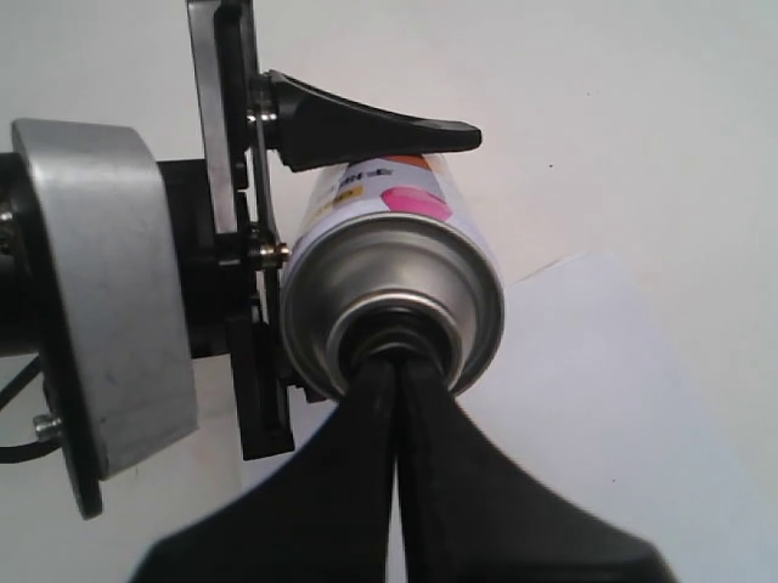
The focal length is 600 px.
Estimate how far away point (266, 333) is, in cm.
20.4
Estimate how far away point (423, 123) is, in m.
0.20
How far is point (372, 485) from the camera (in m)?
0.07
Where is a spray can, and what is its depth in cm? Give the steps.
Position in the image: (390, 267)
Edges: (282, 281), (495, 271)
Size in the image = √((495 - 282)² + (281 - 271)²) = 213 px
True size ≈ 5.5 cm
Depth = focal length × true size / size in the image = 600 × 5.5 / 213 = 15.5 cm
